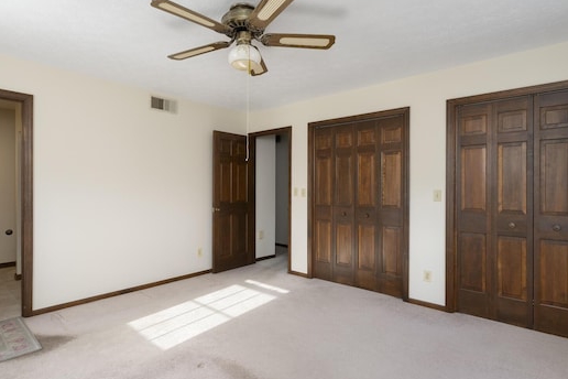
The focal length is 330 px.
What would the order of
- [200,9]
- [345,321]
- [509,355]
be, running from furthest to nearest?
1. [345,321]
2. [509,355]
3. [200,9]

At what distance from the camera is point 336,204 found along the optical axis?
4301 millimetres

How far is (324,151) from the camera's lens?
4394mm

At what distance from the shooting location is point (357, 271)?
13.5ft

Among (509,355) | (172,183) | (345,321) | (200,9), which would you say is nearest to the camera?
(200,9)

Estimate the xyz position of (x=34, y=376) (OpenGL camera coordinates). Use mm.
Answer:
(-1631, -1219, -2064)

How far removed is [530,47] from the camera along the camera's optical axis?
2991 mm

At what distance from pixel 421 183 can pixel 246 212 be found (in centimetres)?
254

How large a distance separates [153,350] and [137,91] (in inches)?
112

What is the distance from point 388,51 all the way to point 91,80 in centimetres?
299

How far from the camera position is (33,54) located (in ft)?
9.30

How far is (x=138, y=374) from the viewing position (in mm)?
2135

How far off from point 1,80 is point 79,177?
1.08 meters

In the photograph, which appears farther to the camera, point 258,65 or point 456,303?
point 456,303

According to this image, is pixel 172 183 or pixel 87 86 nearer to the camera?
pixel 87 86

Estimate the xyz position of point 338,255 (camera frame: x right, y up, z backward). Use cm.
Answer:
(68, -84, -430)

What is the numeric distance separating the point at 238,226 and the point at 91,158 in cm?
225

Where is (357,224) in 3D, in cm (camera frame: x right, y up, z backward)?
(88, -42, -412)

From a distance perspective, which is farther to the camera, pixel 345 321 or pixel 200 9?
pixel 345 321

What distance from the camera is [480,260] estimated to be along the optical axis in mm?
3309

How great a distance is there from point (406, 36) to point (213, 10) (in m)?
1.52

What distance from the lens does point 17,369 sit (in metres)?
2.12

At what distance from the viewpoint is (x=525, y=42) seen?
2869mm
